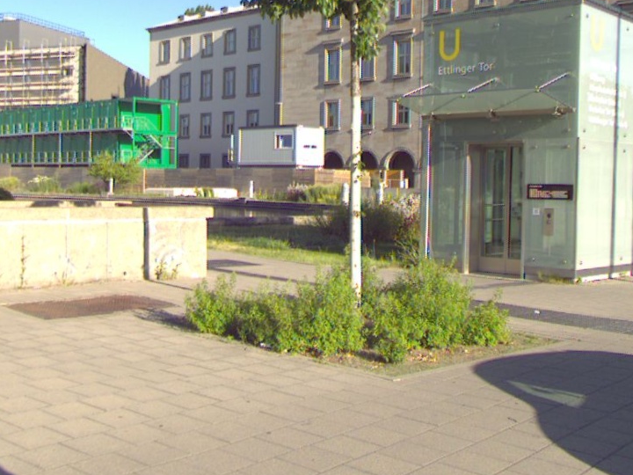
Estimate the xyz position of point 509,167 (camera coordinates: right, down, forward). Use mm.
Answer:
(3133, -1121, 14916)

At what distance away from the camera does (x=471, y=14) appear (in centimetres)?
1494

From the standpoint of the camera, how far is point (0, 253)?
31.8 feet

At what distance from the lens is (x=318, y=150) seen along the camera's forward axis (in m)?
64.4

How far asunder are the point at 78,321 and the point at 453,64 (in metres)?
9.29

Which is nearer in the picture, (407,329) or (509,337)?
(407,329)

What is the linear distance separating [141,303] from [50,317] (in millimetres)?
1331

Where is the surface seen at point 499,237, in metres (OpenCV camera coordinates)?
(3.31, -0.03, 16.73)

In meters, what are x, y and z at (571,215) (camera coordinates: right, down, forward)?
(3.84, -0.35, 13.98)

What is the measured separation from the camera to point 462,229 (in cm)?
1567

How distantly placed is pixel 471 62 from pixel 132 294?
7854mm

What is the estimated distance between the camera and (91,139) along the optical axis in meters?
76.8

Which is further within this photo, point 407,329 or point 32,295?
point 32,295

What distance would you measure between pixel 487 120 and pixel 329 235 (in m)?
5.46

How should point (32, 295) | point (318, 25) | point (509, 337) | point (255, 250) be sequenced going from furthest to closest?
1. point (318, 25)
2. point (255, 250)
3. point (32, 295)
4. point (509, 337)

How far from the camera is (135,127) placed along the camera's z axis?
72763mm

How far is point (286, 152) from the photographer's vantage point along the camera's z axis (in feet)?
208

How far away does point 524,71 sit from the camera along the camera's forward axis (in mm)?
14390

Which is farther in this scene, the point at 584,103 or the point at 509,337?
the point at 584,103

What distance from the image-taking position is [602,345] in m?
8.34

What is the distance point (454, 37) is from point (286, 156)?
4854 cm

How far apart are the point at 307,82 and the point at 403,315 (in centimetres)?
7005

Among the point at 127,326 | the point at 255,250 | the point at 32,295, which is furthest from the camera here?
the point at 255,250
